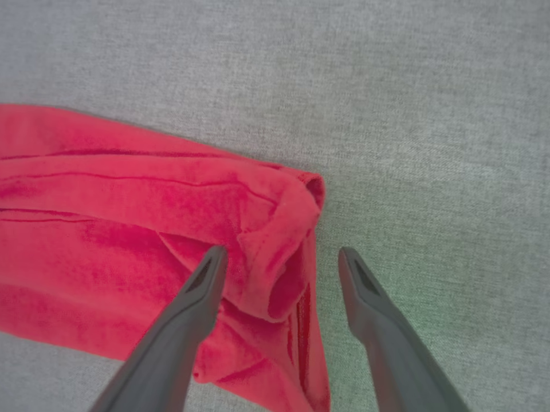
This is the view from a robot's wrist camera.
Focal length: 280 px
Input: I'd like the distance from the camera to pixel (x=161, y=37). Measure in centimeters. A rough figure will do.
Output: 16 centimeters
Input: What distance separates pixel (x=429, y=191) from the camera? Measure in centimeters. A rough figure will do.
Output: 13 centimeters
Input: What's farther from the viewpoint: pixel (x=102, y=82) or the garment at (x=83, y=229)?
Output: pixel (x=102, y=82)
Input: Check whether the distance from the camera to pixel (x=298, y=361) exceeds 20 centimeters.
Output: no
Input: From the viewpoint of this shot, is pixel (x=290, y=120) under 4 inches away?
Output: no
